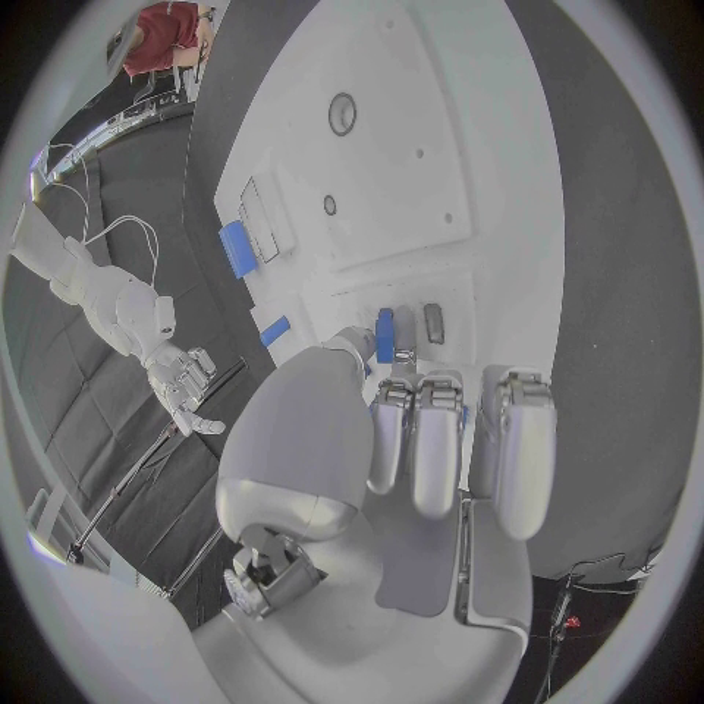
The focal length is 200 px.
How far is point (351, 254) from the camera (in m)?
0.14
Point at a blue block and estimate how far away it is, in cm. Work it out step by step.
Pixel: (235, 241)
Edges: (229, 223), (247, 272)
Apparent span = √((247 - 229)² + (272 - 223)²) = 52 px
Physical span ≈ 6.1 cm
Depth = focal length · physical span / apparent span = 200 · 6.1 / 52 = 23.5 cm
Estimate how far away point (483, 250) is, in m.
0.09
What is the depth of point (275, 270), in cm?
22.8
